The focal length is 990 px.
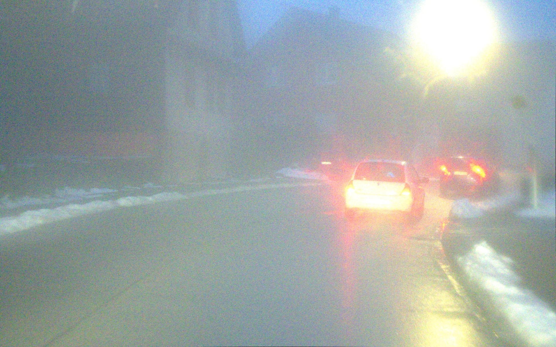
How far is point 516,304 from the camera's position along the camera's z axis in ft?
30.8

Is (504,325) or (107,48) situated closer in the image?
(504,325)

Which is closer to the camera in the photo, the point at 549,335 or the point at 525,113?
the point at 549,335

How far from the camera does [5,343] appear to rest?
7.33 metres

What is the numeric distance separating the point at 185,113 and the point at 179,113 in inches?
21.0

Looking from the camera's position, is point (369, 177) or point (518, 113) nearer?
point (369, 177)

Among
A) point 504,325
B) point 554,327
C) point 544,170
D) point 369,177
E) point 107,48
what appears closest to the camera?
point 554,327

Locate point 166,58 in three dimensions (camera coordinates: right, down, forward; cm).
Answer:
(-356, -362, 3236)

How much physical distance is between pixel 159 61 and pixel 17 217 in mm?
16643

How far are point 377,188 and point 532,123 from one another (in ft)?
17.0

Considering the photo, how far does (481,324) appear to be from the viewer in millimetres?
9063

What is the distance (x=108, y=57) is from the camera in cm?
3286

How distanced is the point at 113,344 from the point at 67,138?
1032 inches

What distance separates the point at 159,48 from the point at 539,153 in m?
13.4

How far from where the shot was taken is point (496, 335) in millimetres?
8582

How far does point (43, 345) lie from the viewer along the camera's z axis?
7.40 metres

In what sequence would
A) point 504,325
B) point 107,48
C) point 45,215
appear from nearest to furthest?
1. point 504,325
2. point 45,215
3. point 107,48

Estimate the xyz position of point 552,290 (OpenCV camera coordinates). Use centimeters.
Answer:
(301, 130, 1079)

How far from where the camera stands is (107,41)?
32827 mm

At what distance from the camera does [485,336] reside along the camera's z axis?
8477 millimetres

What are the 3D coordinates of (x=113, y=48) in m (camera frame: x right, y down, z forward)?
(-5.37, -4.01, 32.87)

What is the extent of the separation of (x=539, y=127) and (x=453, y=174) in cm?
1159

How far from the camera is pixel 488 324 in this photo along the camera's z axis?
9.11 meters
